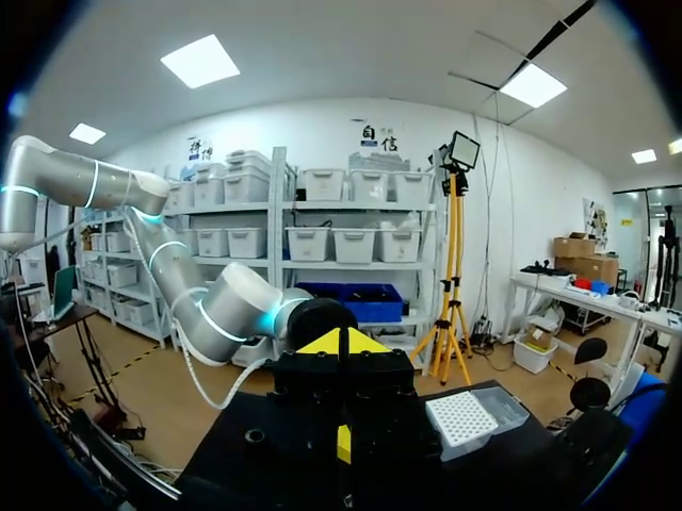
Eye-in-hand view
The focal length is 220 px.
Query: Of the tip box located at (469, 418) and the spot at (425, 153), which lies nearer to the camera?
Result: The tip box located at (469, 418).
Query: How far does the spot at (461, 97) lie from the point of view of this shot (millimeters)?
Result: 1732 millimeters.
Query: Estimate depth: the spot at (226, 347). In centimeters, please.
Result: 28.8 centimeters.
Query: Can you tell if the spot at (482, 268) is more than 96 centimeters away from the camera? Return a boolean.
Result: True
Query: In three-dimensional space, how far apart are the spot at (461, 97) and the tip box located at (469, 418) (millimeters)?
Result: 2599 millimeters.
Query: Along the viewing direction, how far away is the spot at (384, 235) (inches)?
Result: 58.3 inches.
